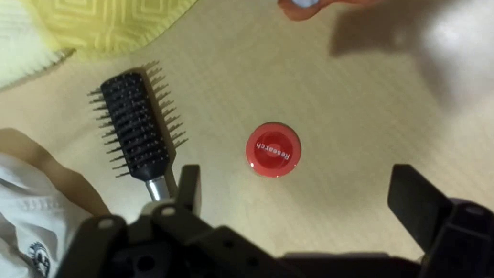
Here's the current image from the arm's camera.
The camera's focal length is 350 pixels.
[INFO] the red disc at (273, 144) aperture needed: 55 millimetres.
